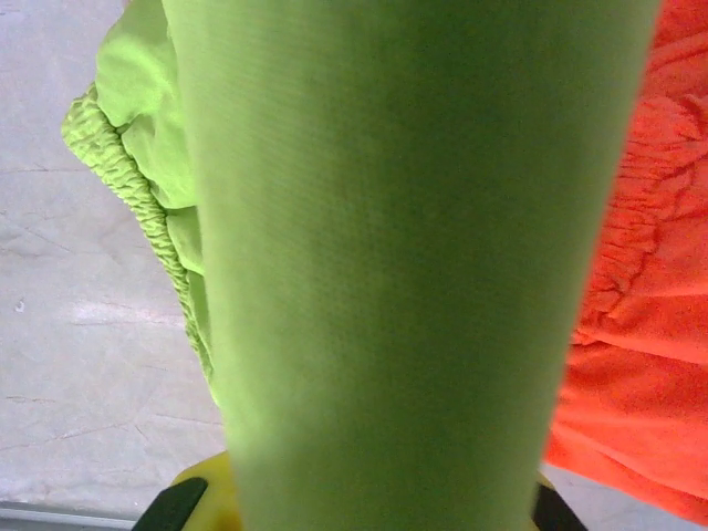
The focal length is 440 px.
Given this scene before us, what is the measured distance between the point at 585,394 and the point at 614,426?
2.8 cm

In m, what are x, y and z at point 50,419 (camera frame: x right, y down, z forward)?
(-0.210, 0.108, 0.303)

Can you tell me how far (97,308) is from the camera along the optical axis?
27.9cm

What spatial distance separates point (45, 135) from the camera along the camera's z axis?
0.803 ft

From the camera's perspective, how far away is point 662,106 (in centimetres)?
16.7

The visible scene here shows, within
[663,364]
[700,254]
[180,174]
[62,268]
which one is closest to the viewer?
[180,174]

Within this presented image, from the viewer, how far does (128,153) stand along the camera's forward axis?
18.2 cm

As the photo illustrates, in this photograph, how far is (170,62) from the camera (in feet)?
0.47

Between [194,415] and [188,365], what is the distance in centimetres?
4.0

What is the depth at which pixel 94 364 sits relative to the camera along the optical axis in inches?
11.46

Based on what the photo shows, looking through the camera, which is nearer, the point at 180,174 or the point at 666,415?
the point at 180,174

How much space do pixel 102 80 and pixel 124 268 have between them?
0.14m

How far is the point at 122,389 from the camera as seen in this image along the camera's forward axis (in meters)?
0.30

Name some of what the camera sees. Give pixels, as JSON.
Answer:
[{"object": "green cloth", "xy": [409, 277]}]

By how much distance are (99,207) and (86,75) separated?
0.240 ft

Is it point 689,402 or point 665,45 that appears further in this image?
point 689,402

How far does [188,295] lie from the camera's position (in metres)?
0.21

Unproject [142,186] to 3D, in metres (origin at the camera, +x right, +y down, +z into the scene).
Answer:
(-0.090, -0.035, 0.189)
